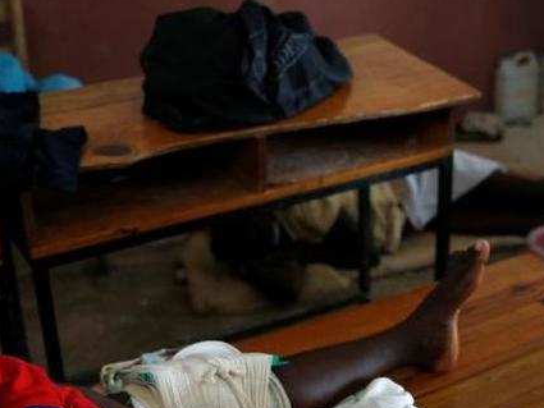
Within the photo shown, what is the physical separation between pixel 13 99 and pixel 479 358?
1.39 meters

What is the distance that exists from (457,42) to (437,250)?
2142 mm

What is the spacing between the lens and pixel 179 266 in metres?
3.79

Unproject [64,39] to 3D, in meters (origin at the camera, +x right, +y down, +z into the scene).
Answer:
(-0.86, -0.69, 3.99)

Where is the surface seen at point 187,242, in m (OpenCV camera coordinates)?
(-0.33, 0.15, 3.76)

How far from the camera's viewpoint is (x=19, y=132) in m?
2.30

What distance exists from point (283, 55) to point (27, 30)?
1.71m

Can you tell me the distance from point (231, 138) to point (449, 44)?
2745 mm

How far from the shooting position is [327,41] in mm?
2812

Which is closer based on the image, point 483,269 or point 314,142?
point 483,269

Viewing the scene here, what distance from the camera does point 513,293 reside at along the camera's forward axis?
253 cm

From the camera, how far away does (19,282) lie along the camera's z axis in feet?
12.3

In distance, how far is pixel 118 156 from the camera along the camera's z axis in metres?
2.35

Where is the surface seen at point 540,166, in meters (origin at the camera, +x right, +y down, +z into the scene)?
(1.25, -0.17, 4.51)

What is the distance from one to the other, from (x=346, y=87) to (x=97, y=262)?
1.46 meters

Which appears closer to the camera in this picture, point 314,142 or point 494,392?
point 494,392

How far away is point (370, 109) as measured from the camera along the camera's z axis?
263cm

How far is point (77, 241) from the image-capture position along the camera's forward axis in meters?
2.40

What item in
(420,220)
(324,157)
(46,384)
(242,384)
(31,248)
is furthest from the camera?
(420,220)

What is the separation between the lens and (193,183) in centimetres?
269

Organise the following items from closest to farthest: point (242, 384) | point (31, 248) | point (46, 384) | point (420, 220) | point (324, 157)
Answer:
1. point (46, 384)
2. point (242, 384)
3. point (31, 248)
4. point (324, 157)
5. point (420, 220)

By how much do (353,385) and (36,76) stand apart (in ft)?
7.85
